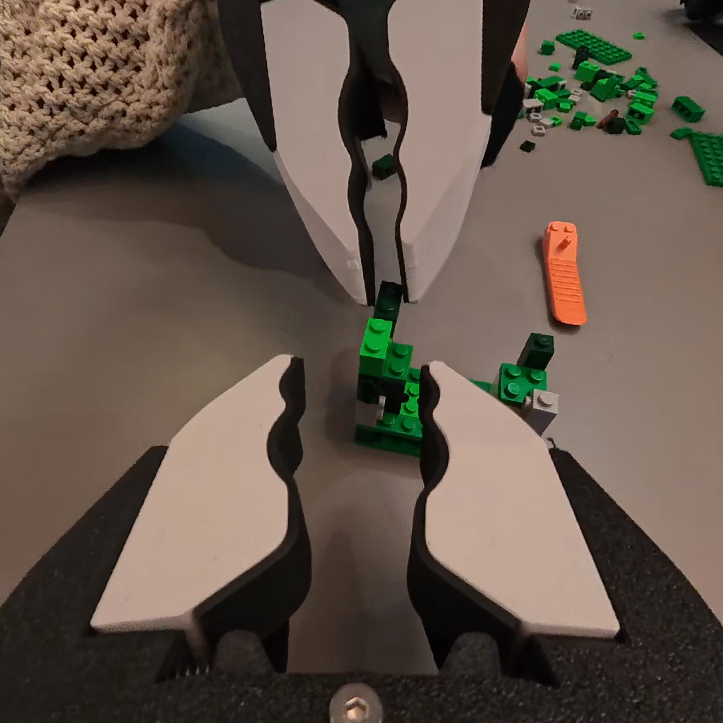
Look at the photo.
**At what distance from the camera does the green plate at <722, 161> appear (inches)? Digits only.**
12.9

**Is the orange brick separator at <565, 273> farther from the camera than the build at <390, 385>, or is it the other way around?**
orange brick separator

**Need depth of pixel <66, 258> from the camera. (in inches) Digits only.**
9.7

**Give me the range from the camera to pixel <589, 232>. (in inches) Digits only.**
11.0

